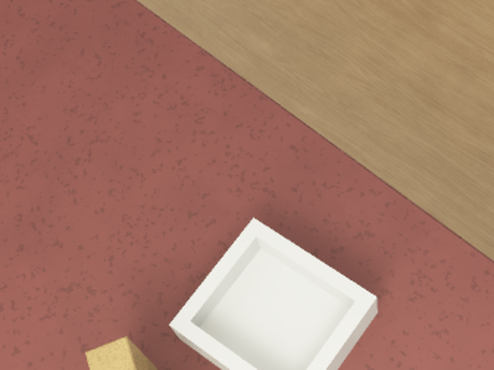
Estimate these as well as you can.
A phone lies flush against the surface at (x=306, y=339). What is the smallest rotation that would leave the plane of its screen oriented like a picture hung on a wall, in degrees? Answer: 90
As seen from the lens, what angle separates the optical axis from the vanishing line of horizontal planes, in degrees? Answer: 62
